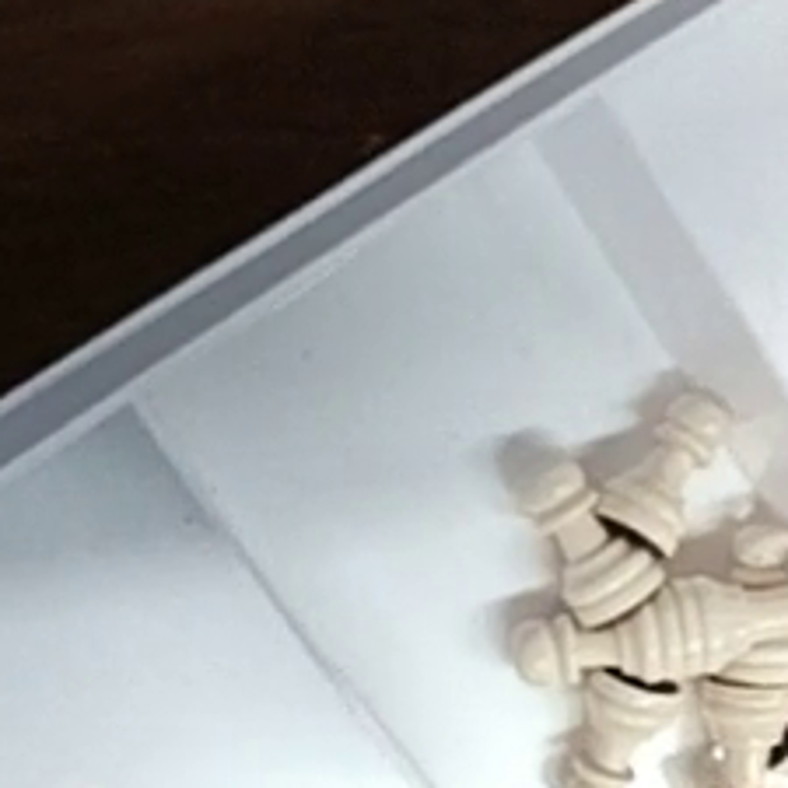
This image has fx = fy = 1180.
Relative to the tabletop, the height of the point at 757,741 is 1.7 cm.
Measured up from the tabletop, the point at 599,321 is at 0.0 cm.
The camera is 19.2 cm above the tabletop.
